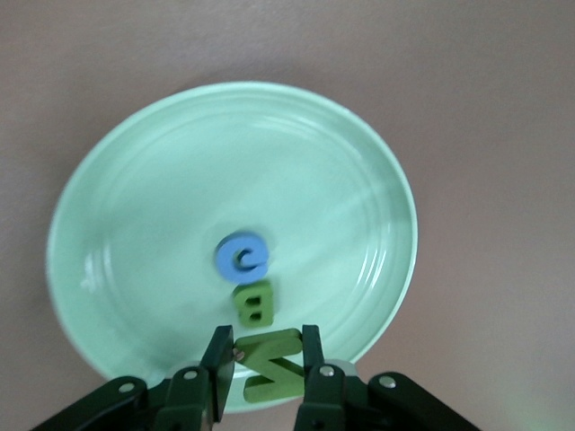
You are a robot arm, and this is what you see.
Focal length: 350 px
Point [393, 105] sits 201 mm from the camera.
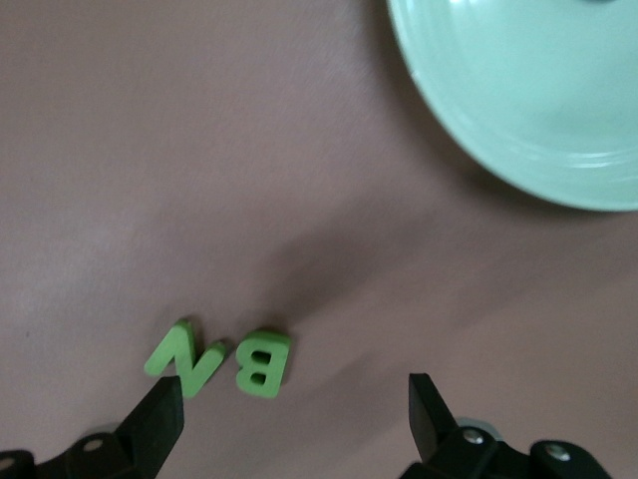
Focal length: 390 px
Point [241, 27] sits 163 mm from the camera.
